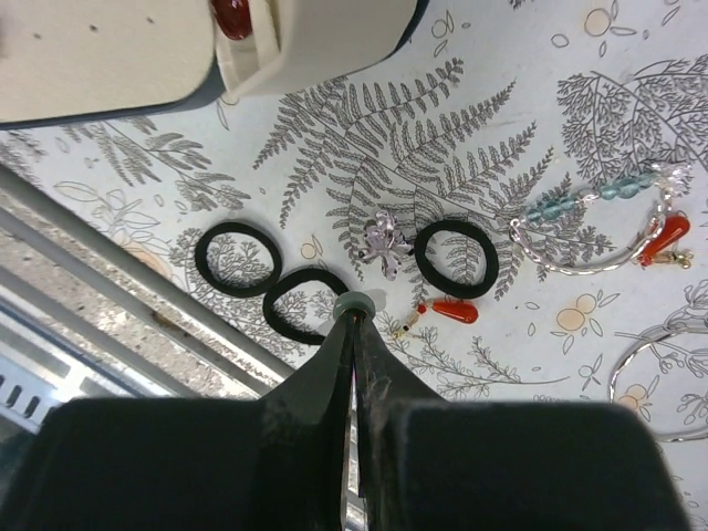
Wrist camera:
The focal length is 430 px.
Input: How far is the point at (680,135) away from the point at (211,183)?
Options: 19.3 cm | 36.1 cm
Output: 19.3 cm
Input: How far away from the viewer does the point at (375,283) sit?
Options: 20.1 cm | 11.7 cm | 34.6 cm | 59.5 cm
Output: 20.1 cm
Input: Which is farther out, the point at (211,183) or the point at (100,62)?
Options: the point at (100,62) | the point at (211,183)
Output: the point at (211,183)
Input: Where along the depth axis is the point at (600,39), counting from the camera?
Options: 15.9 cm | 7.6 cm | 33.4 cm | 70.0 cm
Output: 15.9 cm
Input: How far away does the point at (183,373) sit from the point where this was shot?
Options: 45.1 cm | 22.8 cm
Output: 22.8 cm
